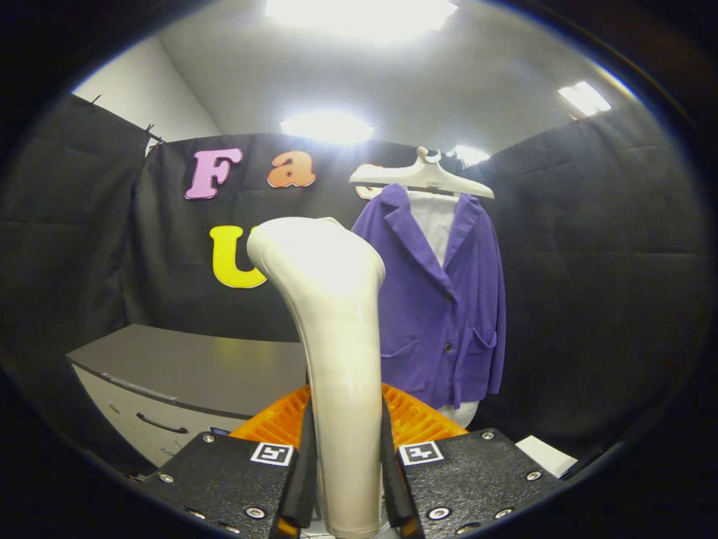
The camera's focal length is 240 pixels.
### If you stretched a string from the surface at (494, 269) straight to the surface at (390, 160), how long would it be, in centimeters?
93.8 centimeters

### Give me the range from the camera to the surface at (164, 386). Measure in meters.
0.252 meters

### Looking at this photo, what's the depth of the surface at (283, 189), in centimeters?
101.3 centimeters

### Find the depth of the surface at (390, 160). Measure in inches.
46.3 inches

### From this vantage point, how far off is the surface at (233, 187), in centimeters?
94.1 centimeters

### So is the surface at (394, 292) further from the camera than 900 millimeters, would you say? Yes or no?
No

